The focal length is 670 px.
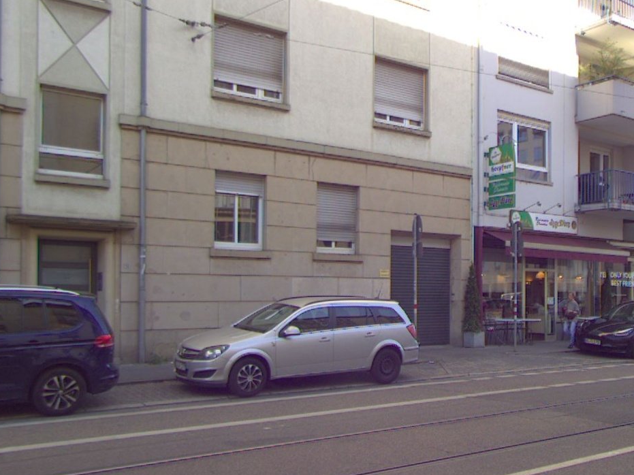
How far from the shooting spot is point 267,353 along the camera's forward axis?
1093 cm

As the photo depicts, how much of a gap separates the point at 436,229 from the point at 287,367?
8.11 meters

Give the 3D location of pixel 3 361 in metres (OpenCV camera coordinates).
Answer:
(-3.92, 1.53, 9.06)

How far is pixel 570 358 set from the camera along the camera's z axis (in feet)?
48.8

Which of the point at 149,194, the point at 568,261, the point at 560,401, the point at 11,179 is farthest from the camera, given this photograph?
the point at 568,261

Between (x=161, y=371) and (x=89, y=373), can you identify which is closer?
(x=89, y=373)

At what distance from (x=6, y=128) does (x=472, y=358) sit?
10.1 metres

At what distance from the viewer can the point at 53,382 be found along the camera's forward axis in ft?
30.9

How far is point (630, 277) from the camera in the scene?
23.2m

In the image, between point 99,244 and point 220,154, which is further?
point 220,154

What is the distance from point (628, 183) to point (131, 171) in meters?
17.6

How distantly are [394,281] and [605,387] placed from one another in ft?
27.2

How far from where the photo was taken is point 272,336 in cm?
1108

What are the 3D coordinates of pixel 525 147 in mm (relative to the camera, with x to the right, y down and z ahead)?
(7969, -3339, 25054)

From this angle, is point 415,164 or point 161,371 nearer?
point 161,371

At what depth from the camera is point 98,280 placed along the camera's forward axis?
1369cm

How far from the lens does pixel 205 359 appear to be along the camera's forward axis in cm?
1054

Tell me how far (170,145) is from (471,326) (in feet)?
29.0

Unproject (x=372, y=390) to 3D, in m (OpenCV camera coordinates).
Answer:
(0.87, 2.28, 10.26)

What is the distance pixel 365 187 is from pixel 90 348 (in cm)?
870

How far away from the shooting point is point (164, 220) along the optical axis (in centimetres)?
1426

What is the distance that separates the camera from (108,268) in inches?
540

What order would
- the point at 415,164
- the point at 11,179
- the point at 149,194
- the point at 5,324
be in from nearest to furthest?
the point at 5,324, the point at 11,179, the point at 149,194, the point at 415,164
